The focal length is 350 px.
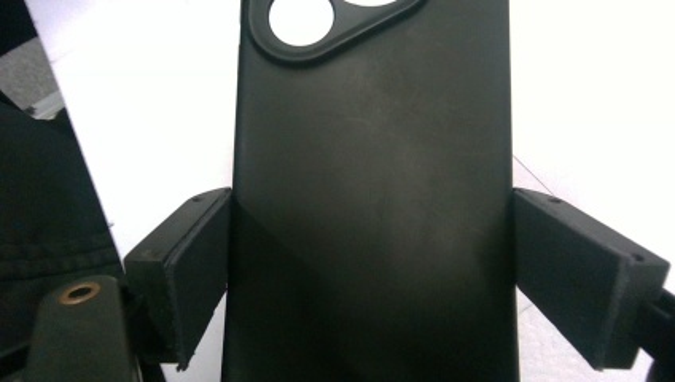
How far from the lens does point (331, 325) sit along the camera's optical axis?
81 millimetres

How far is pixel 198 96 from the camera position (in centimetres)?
22.3

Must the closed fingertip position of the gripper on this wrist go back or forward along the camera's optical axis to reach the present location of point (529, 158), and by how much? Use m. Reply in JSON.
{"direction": "forward", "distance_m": 0.065}

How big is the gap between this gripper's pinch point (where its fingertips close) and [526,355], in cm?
10.2

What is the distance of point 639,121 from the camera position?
0.18m

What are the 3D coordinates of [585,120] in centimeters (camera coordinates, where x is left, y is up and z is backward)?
(-13.1, 3.7, -18.1)

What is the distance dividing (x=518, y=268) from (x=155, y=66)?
252 mm

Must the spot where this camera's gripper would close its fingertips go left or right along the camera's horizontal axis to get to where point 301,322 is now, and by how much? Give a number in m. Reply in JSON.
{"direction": "left", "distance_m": 0.017}

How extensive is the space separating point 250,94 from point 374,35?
0.03 m

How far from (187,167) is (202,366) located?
4.26 inches

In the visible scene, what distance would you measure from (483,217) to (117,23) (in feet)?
0.98

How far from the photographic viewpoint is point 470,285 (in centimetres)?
8.2

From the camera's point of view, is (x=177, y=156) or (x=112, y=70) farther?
(x=112, y=70)

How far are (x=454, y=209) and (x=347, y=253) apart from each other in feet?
0.09

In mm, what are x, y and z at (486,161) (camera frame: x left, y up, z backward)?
(-36, 7, -84)

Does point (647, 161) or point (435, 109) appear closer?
point (435, 109)

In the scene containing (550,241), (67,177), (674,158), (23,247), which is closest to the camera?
(550,241)

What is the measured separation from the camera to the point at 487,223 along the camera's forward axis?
83mm

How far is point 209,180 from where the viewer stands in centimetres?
19.9

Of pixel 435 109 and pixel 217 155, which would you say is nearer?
pixel 435 109

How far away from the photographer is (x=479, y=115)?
8.5 centimetres

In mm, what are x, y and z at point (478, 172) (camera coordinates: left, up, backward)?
(-34, 4, -84)

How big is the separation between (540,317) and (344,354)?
113 mm

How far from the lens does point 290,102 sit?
0.09 m

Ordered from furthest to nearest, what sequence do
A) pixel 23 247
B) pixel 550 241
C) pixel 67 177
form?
1. pixel 67 177
2. pixel 23 247
3. pixel 550 241

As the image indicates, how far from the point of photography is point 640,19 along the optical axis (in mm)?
198

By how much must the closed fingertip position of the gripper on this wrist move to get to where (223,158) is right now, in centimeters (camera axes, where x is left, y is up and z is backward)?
(7.5, 2.5, -9.0)
